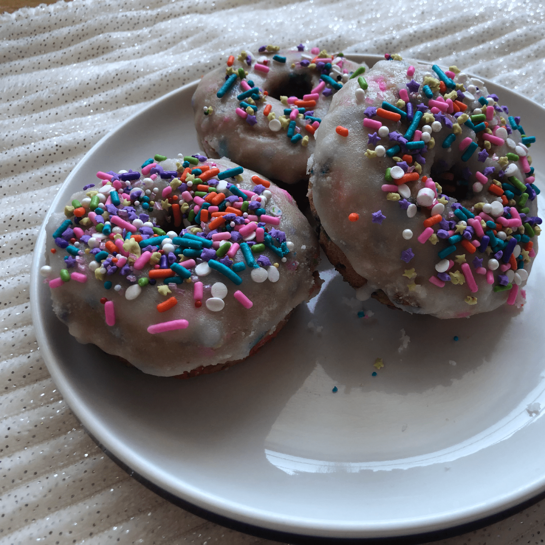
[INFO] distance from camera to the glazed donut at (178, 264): 21.1 centimetres
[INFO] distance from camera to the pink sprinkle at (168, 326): 20.6 centimetres
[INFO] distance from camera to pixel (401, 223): 21.5 centimetres
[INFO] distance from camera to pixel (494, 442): 21.7 centimetres
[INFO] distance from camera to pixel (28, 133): 30.3 centimetres
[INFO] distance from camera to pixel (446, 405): 22.5 centimetres
